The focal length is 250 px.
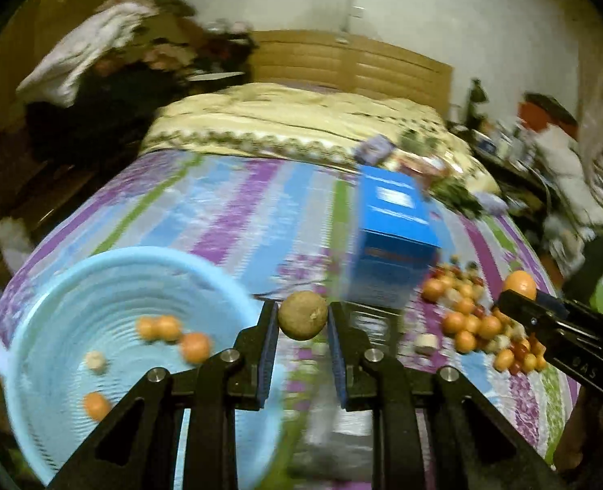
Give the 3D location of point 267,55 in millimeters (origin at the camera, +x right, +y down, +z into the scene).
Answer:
(-246, -1345, 1377)

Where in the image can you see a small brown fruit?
(302,315)

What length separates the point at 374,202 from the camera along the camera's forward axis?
0.259 meters

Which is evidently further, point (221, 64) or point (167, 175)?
point (221, 64)

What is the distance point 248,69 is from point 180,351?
1.784 m

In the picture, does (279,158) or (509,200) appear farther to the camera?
(509,200)

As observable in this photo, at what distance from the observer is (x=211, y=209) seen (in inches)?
21.17

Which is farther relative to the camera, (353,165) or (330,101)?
(330,101)

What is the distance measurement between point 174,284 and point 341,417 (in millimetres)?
261

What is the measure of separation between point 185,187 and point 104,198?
274 millimetres

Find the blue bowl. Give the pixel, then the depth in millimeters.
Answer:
(116, 267), 276 millimeters

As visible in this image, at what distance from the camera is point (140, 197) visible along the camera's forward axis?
1.775 ft

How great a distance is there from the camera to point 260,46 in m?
1.341

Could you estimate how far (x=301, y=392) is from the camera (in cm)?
27.1

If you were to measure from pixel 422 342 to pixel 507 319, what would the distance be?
0.565ft

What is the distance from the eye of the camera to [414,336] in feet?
1.103

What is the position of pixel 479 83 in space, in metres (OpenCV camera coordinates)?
(1.103, -1.013, 0.996)

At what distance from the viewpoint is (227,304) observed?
264mm

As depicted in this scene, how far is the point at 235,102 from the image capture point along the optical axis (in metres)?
1.036
